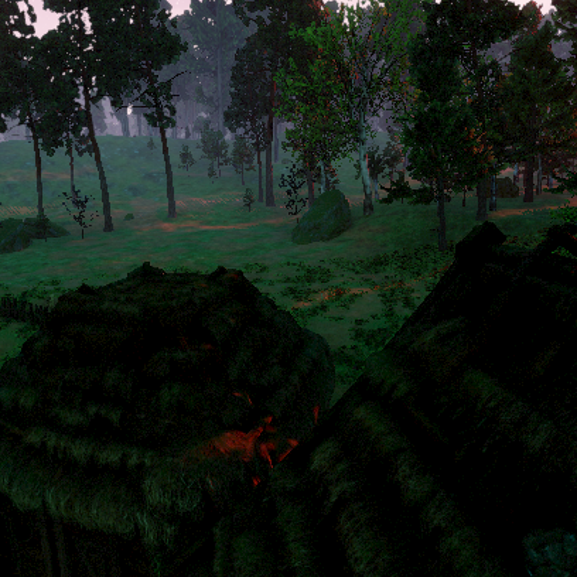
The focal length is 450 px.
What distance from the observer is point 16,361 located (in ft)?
30.6

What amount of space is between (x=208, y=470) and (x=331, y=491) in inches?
105

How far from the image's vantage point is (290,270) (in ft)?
121

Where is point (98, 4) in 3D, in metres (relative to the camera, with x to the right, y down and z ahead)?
(-23.73, -35.36, 51.18)

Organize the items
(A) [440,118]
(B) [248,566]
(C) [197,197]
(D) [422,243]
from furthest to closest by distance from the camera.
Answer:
(C) [197,197] → (D) [422,243] → (A) [440,118] → (B) [248,566]

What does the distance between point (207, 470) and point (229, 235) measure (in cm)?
4487

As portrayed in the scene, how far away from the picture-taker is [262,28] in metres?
58.9

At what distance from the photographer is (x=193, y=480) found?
7.15 meters

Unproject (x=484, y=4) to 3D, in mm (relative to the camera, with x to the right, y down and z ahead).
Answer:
(15184, -22364, 35584)

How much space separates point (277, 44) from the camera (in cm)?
5930

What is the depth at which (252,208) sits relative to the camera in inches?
2704

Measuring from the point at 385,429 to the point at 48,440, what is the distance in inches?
246

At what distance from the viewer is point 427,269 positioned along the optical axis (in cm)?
3311

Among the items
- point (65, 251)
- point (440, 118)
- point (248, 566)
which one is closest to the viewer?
point (248, 566)

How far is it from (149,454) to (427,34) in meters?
39.4

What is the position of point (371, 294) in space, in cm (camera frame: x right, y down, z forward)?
(503, 27, 2949)

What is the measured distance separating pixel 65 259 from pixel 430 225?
34.5m

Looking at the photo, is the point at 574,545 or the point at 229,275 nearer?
the point at 574,545

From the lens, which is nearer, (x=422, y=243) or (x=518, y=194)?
(x=422, y=243)

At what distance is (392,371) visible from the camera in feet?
19.4

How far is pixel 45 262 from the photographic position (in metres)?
41.3

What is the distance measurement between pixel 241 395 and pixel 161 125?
55.3m

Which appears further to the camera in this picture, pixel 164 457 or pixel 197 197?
pixel 197 197
